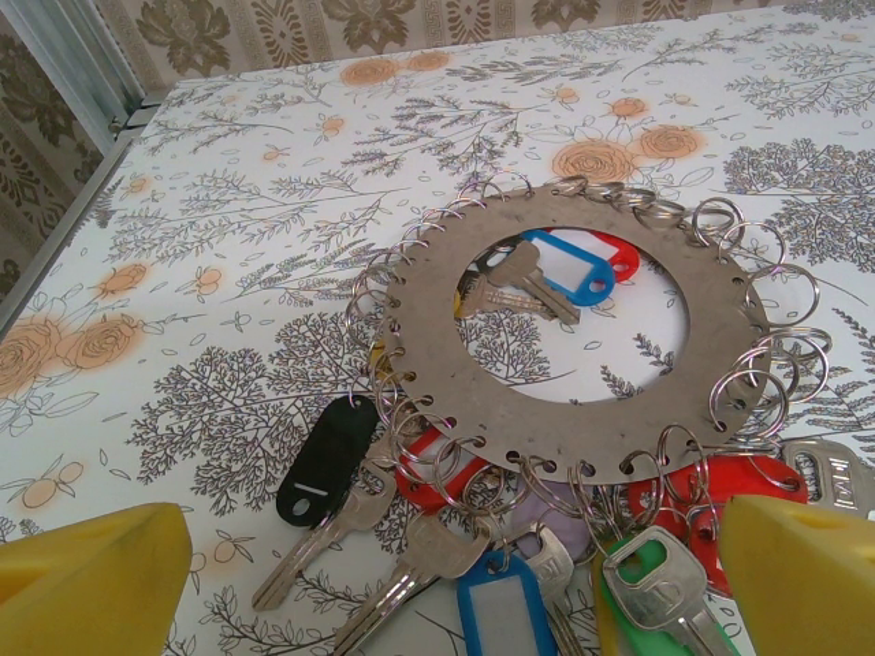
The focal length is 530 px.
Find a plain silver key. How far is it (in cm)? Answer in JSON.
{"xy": [362, 509], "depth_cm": 16.7}
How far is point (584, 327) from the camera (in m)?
0.201
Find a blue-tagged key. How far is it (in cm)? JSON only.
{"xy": [502, 611], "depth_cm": 14.4}
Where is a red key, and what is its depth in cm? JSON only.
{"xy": [424, 495], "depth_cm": 16.5}
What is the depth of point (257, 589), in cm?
15.6
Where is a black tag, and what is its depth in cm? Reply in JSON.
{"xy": [315, 488], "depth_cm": 16.8}
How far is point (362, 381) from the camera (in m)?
0.198
